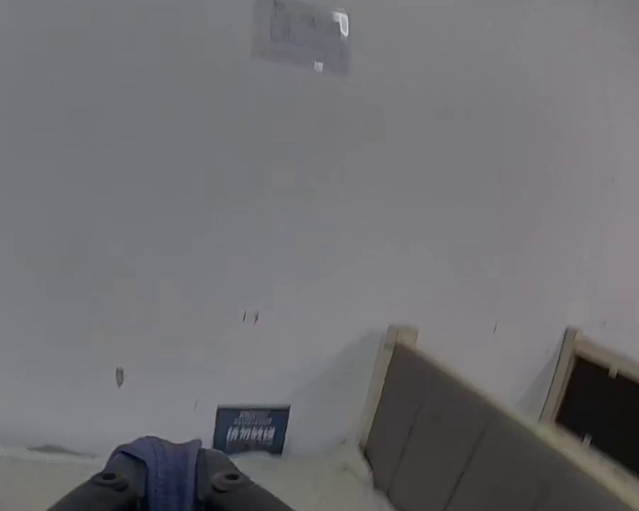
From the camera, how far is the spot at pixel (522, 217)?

116.8 centimetres.

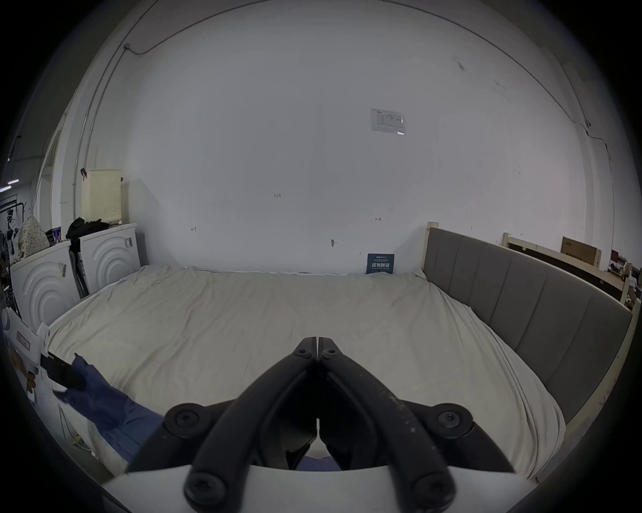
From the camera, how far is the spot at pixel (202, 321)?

56.6 centimetres.

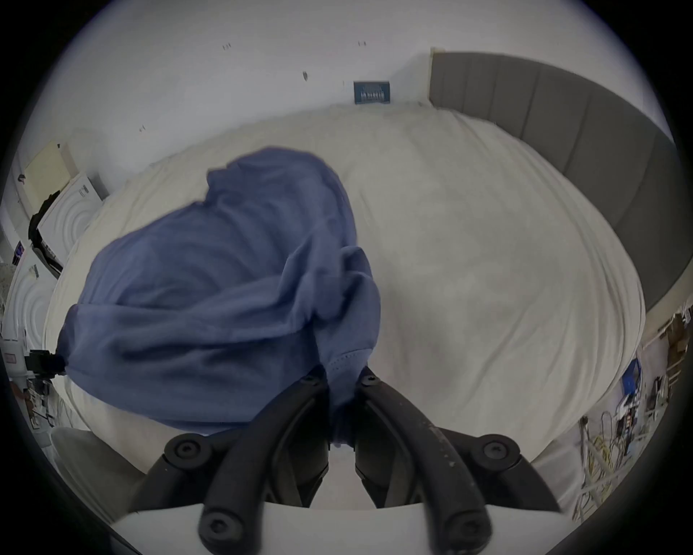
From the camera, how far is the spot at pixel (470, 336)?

13.9 centimetres.

